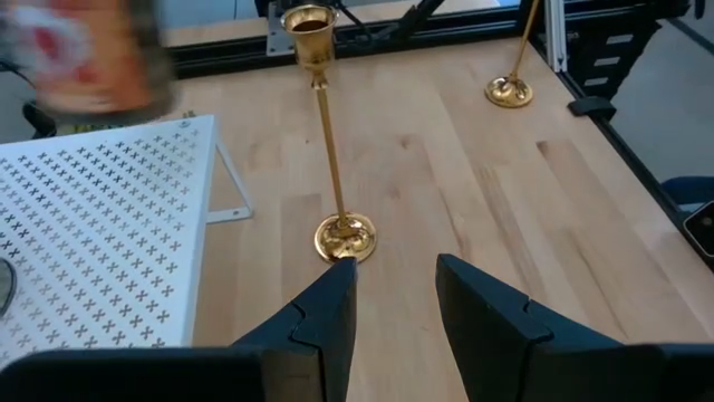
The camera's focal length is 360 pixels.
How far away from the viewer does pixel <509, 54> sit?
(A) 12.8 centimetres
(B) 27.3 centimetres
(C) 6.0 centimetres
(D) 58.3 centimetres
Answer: D
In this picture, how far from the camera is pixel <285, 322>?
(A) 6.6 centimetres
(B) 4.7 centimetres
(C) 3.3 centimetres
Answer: A
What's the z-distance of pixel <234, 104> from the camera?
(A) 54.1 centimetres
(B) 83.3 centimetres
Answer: A
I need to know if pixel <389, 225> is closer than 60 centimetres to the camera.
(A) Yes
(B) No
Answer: A
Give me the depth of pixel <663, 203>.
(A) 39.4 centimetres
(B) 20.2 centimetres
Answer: A
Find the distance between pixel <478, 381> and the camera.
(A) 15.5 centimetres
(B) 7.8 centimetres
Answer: B
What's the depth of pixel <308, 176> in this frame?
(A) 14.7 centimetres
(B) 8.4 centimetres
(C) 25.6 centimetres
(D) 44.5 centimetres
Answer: D
